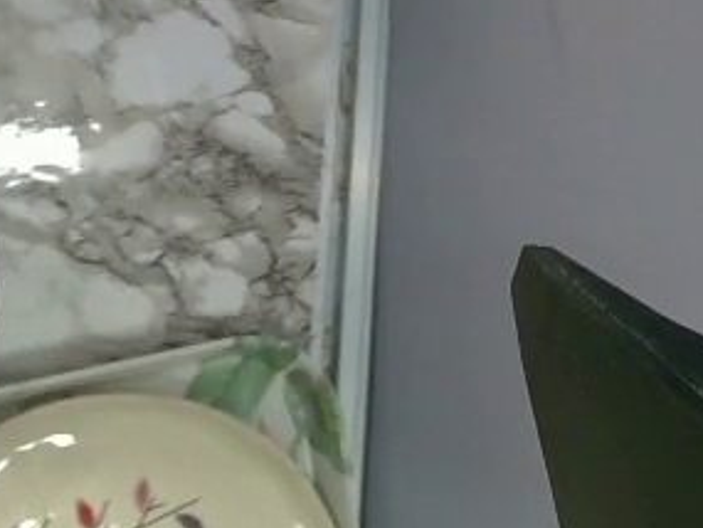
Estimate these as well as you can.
### Please determine how far apart the point at (107, 452) and the point at (198, 1) are. (in cm) Return JSON.
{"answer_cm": 18.4}

### Please determine how far apart the point at (649, 243) and the point at (457, 361) are. (in cm) Return JSON.
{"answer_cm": 12.3}

### Please determine how far apart the point at (287, 440) and the point at (664, 462) are. (in cm) Return JSON.
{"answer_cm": 32.4}

### Depth of the point at (198, 1) from the viewer (cm)? Return JSON.
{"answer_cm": 39.2}

### I need to know which is nearer the camera, the point at (664, 462) or the point at (457, 361). Return JSON.
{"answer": "point at (664, 462)"}

### Of the point at (649, 243) and the point at (107, 452), which sits deeper in the scene? Return JSON.
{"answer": "point at (107, 452)"}

